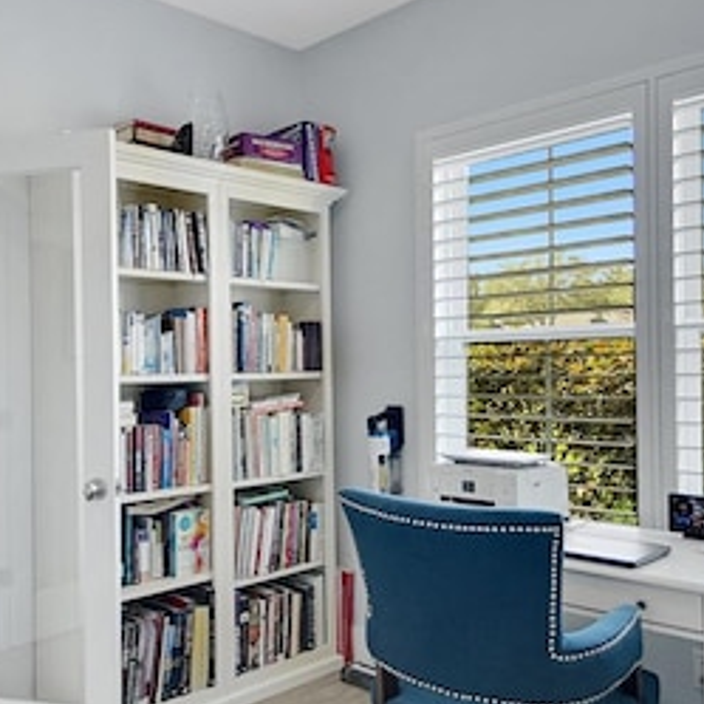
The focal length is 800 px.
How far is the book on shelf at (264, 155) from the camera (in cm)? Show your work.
Opposite edges: (224, 143), (302, 159)
True size ≈ 31.2 cm
Apparent size = sqrt((302 - 224)^2 + (159 - 143)^2) = 80 px
Depth = focal length * true size / apparent size = 800 * 31.2 / 80 = 312.0 cm
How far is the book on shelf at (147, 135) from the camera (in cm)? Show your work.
Opposite edges: (115, 128), (178, 141)
True size ≈ 23.3 cm
Apparent size = sqrt((178 - 115)^2 + (141 - 128)^2) = 64 px
Depth = focal length * true size / apparent size = 800 * 23.3 / 64 = 291.2 cm
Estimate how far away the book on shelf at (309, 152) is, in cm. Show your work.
Opposite edges: (288, 125), (335, 185)
True size ≈ 31.5 cm
Apparent size = sqrt((335 - 288)^2 + (185 - 125)^2) = 76 px
Depth = focal length * true size / apparent size = 800 * 31.5 / 76 = 331.6 cm
